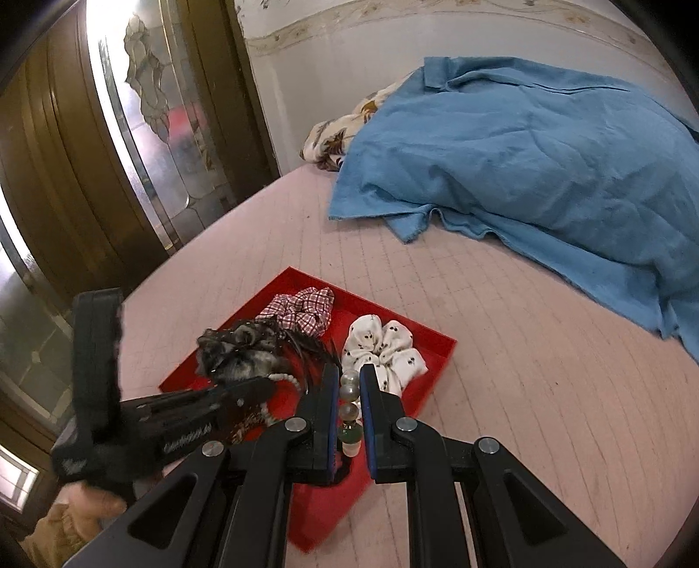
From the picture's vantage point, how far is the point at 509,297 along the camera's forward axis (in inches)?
12.41

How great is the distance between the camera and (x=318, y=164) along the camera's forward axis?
675 millimetres

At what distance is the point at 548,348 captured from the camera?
251 mm

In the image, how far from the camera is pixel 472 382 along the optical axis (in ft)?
0.814

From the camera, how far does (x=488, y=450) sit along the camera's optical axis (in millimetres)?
62

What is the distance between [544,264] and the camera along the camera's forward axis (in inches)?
13.17

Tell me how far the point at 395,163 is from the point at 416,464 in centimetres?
49.4

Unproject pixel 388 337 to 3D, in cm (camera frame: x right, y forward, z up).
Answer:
(4.3, 26.4, -3.6)

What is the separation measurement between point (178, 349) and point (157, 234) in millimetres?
663

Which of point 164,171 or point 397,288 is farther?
point 164,171

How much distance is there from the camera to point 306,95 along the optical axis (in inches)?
31.52

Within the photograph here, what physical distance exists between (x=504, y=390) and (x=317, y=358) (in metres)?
0.201

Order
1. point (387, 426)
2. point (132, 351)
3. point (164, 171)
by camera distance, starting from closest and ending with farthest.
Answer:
point (387, 426)
point (132, 351)
point (164, 171)

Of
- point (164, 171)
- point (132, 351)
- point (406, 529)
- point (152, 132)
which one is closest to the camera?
point (406, 529)

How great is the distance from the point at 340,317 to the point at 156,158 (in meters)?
0.857

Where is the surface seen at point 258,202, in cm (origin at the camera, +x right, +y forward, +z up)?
(-21.9, 62.3, 25.3)

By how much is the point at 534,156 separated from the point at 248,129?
0.996 metres

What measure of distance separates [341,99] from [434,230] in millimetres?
682

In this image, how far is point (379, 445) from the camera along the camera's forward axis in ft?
0.235

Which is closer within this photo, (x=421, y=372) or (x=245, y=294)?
(x=421, y=372)

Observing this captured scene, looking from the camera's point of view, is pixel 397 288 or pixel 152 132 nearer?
pixel 397 288

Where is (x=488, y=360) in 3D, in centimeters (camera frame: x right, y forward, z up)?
(15.8, 26.1, -6.5)

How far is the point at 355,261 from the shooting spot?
406 mm
